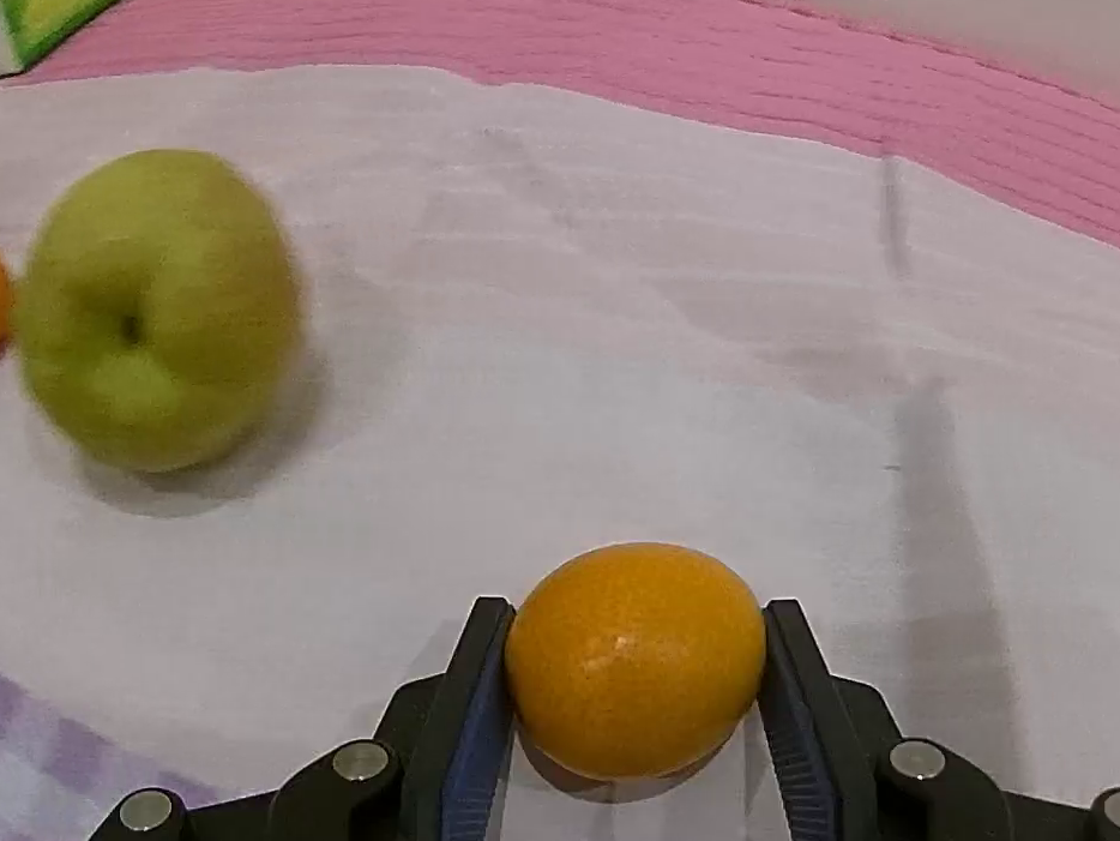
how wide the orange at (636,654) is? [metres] about 0.037m
